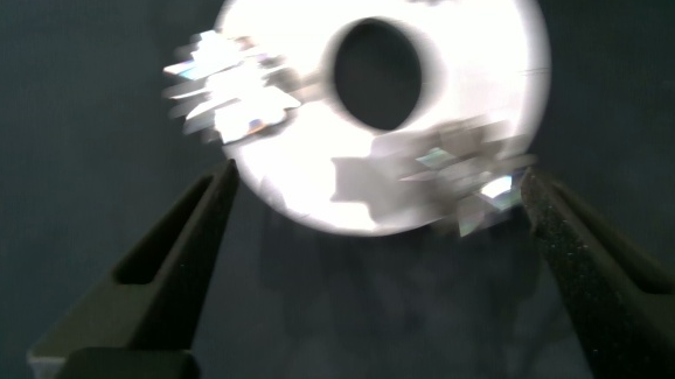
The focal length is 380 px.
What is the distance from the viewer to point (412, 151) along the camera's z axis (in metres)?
0.166

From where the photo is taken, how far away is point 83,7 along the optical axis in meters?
0.176

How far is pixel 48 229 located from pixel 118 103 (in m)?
0.072

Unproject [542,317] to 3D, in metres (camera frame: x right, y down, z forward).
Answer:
(0.096, 0.060, 0.174)

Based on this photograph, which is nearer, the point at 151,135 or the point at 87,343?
the point at 87,343

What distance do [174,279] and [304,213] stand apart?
0.093 metres

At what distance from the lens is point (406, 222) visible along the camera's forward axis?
17.0cm

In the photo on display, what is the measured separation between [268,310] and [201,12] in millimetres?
142

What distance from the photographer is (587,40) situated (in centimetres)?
16.2

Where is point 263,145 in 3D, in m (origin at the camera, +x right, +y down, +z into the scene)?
(-0.033, -0.020, 0.171)

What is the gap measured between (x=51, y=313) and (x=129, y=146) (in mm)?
94

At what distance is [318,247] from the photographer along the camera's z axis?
179 mm

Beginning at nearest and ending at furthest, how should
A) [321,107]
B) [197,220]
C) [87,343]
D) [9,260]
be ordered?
[87,343] → [197,220] → [321,107] → [9,260]

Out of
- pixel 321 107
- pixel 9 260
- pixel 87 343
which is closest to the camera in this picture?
pixel 87 343

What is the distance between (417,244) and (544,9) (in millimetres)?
118

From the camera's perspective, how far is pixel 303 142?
0.169 m

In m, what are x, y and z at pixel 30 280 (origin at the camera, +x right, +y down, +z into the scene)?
(-0.152, 0.045, 0.191)

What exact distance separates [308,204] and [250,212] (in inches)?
1.14

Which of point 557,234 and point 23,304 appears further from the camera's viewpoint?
point 23,304

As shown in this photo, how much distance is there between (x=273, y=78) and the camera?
0.494 feet

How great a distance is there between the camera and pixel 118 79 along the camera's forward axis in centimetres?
17.8

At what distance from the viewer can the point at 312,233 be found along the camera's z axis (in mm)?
179

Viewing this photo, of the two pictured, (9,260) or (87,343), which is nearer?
(87,343)
